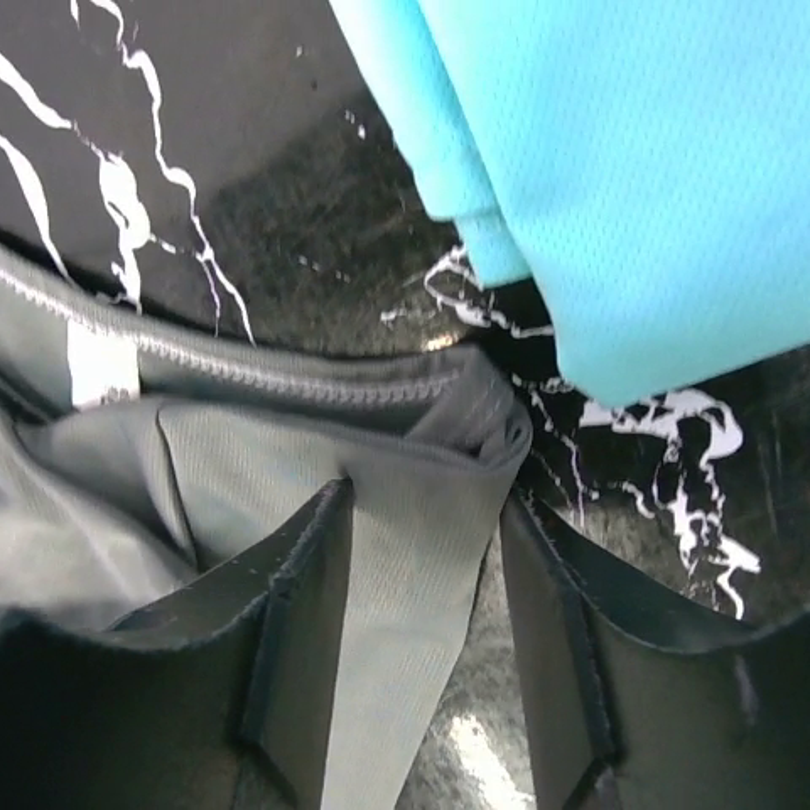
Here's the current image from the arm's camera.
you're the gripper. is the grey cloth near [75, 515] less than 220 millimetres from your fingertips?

yes

